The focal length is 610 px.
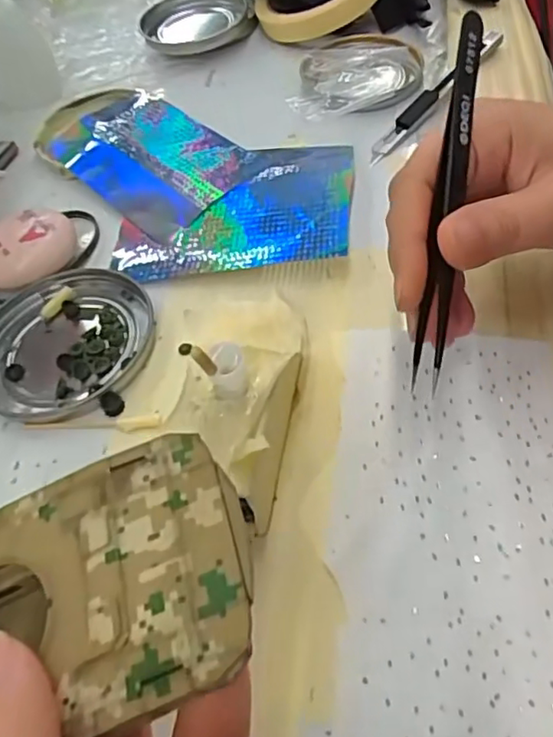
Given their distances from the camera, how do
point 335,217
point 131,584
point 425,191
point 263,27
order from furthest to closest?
point 263,27 → point 335,217 → point 425,191 → point 131,584

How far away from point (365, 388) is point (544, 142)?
116mm

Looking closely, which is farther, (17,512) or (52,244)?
(52,244)

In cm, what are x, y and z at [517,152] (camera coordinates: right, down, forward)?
(8.5, -7.6, 20.0)

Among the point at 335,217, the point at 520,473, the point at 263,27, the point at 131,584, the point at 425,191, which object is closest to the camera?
the point at 131,584

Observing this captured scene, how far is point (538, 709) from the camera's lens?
7.13 inches

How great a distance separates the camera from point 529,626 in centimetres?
19.3

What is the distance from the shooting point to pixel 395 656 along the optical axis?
0.20m

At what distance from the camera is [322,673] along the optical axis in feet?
0.65

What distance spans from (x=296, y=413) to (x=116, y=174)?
189 mm

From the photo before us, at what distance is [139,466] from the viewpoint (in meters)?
0.14

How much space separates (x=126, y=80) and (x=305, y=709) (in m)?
0.38

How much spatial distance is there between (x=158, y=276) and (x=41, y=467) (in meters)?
0.10

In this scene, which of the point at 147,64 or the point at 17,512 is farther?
the point at 147,64

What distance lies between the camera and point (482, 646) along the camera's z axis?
0.631 ft

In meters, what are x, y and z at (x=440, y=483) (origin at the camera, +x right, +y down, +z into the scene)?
(0.060, 0.041, 0.222)

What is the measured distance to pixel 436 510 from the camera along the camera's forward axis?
0.22 metres

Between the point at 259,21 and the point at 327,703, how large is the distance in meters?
0.43

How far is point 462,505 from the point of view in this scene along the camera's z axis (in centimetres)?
21.6

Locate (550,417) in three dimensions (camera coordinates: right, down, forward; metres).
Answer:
(0.105, 0.019, 0.226)

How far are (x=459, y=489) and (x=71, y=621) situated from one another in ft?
0.46

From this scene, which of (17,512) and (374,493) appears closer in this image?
(17,512)

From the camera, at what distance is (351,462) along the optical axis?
23.2cm
